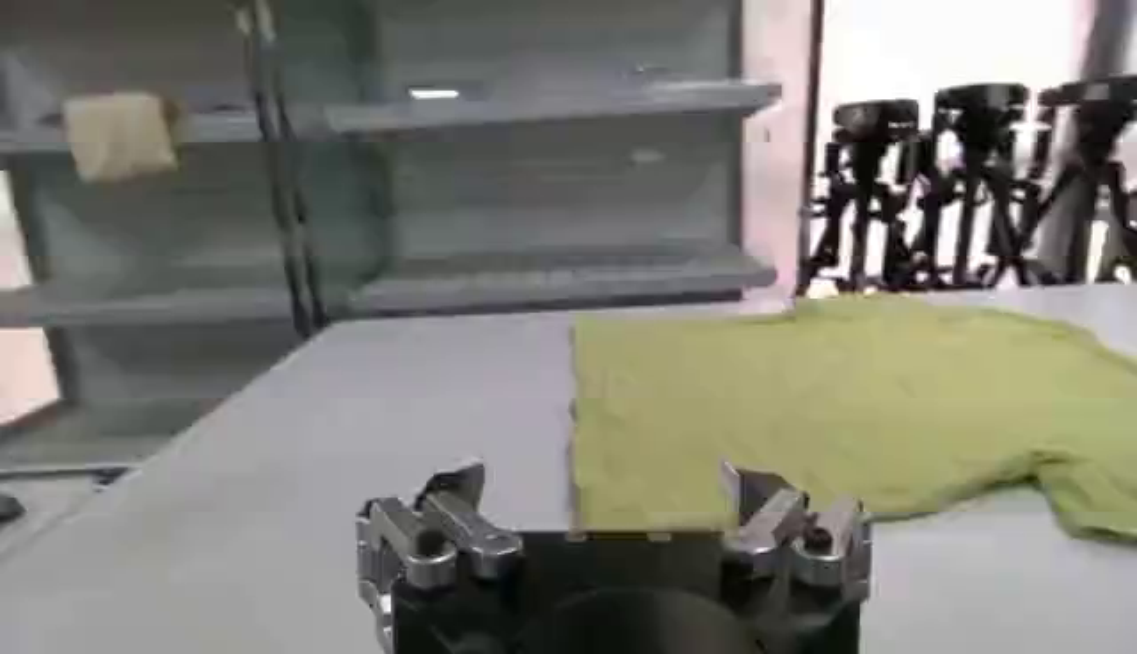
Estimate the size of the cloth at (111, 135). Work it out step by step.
Real size: about 19.8 cm
Endpoints: (70, 143), (169, 126)
Size in pixels = sqrt((169 - 70)^2 + (143 - 126)^2) = 100 px
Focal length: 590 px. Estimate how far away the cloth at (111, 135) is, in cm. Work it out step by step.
Depth = focal length * real size / size in pixels = 590 * 19.8 / 100 = 116.8 cm
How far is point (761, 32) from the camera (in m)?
1.449
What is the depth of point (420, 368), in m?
0.616
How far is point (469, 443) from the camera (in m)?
0.450
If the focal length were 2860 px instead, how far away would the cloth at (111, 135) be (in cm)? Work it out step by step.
Depth = focal length * real size / size in pixels = 2860 * 19.8 / 100 = 566.3 cm
